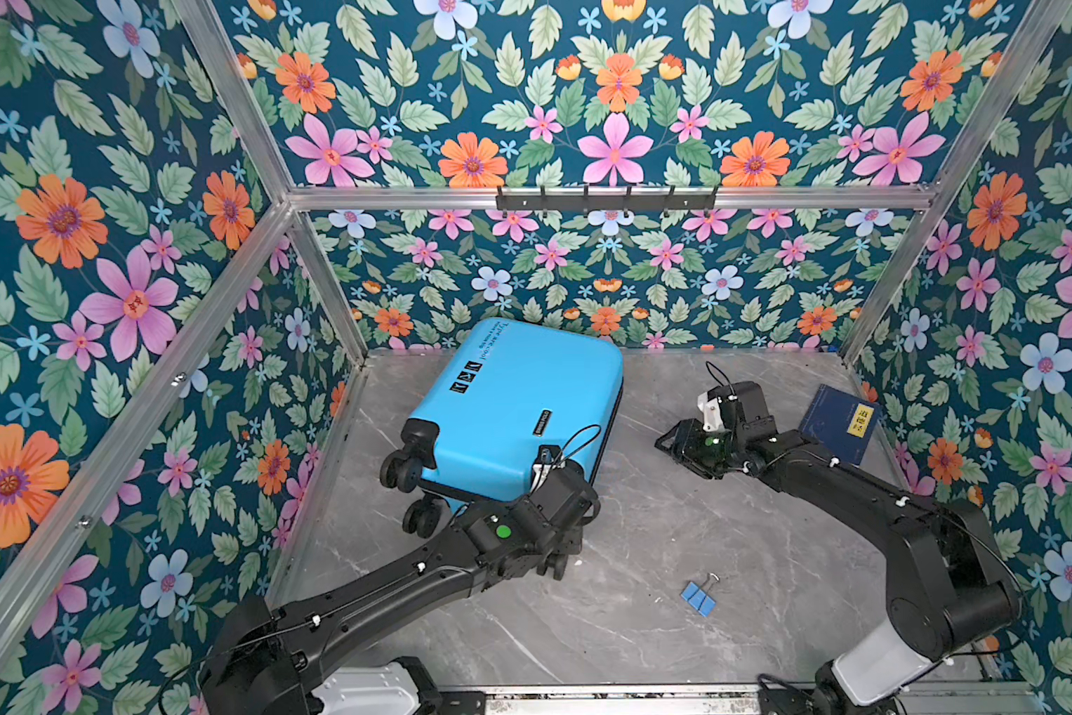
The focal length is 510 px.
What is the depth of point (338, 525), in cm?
95.3
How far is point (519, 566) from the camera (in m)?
0.546
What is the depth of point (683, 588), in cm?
86.9
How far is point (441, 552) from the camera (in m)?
0.510
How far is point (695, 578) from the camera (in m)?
0.888
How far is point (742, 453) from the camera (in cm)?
69.8
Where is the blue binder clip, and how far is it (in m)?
(700, 598), 0.847 m
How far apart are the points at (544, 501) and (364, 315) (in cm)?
81.2
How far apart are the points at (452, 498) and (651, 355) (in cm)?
59.2
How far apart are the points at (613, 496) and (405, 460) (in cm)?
39.8
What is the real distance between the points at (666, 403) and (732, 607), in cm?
44.1
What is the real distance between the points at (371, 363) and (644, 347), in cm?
66.2
